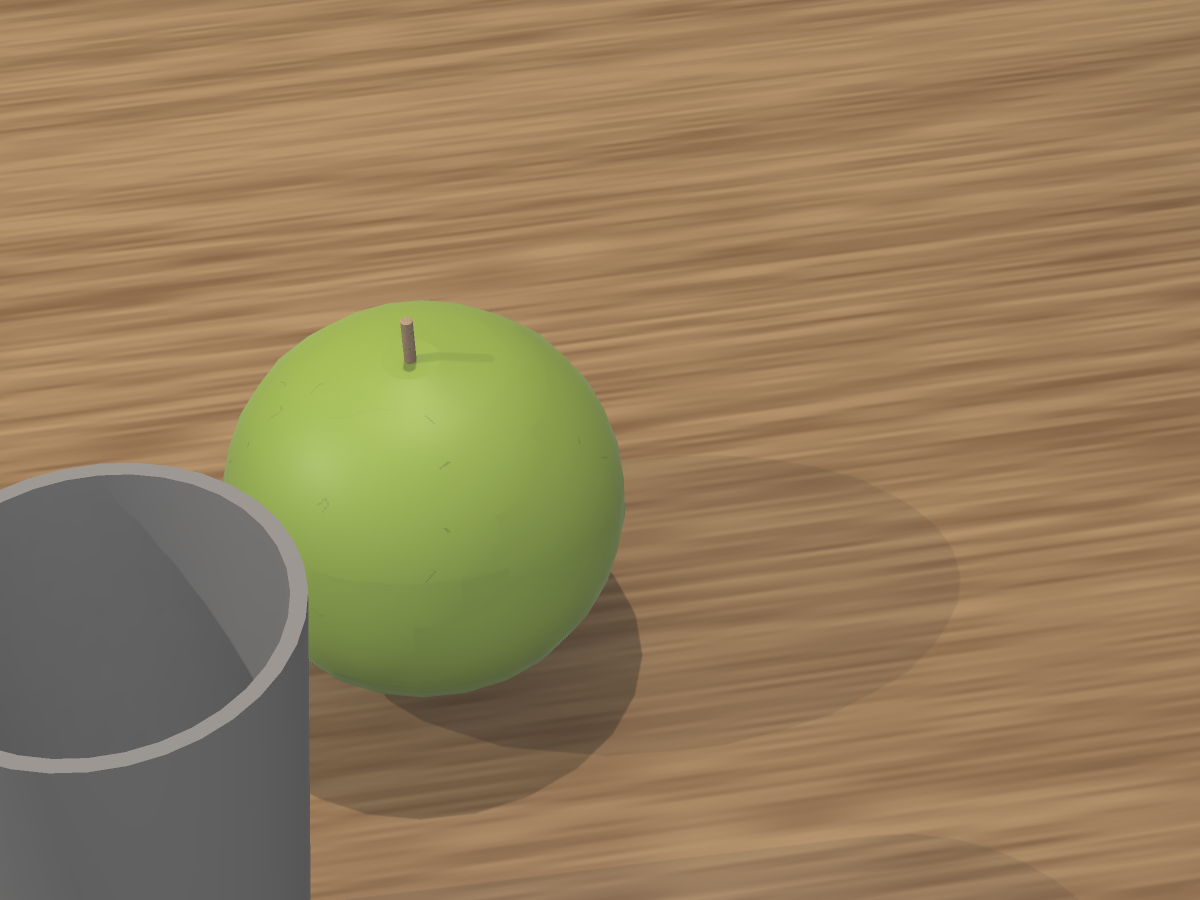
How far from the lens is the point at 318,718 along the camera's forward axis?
639 millimetres

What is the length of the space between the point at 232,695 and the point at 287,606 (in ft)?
0.147

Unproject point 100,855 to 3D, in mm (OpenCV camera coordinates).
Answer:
(-82, 66, 497)

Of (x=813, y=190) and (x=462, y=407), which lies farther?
(x=813, y=190)

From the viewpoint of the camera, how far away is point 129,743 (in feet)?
1.861

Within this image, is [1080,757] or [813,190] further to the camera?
[813,190]

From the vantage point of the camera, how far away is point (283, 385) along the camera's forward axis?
611 mm

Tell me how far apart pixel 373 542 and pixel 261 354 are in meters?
0.144

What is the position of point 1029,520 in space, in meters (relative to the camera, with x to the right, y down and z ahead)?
(0.096, 0.016, 0.675)

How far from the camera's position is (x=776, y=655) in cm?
64.8

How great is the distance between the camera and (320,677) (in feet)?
2.126

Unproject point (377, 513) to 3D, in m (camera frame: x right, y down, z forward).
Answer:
(-0.043, 0.012, 0.591)

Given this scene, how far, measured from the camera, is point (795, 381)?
712 millimetres

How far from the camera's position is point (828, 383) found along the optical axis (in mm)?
711

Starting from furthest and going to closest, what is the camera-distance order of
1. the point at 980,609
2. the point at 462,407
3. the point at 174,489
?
1. the point at 980,609
2. the point at 462,407
3. the point at 174,489

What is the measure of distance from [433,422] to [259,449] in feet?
0.124

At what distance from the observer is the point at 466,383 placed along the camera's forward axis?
0.602 m

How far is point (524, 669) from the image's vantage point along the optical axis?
2.056 feet

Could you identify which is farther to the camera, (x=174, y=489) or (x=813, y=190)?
(x=813, y=190)

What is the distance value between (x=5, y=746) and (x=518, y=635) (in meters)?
0.110

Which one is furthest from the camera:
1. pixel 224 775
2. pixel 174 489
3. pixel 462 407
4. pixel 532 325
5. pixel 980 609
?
pixel 532 325

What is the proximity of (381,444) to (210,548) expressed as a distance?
0.222 ft
